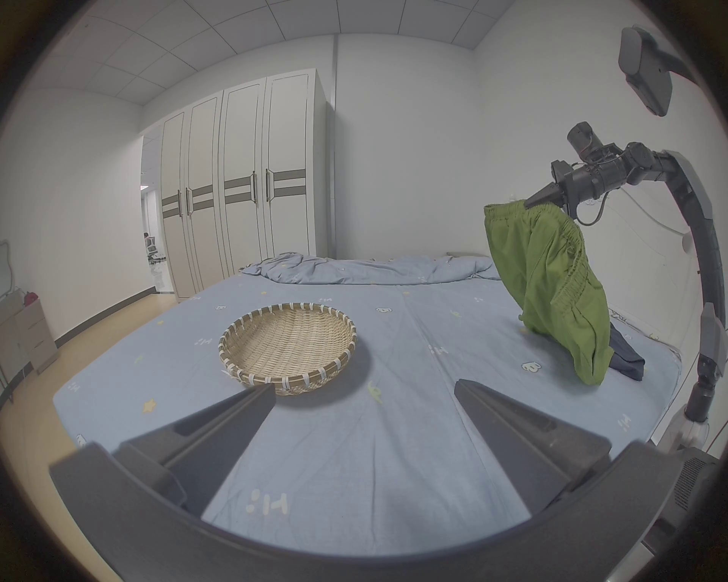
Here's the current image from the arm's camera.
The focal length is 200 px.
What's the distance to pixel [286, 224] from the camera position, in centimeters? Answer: 133
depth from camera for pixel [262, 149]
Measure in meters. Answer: 1.13
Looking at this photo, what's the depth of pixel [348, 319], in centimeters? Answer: 43
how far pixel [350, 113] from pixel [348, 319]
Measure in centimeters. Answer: 199
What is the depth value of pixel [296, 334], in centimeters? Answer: 48
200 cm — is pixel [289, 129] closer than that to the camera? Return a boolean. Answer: true
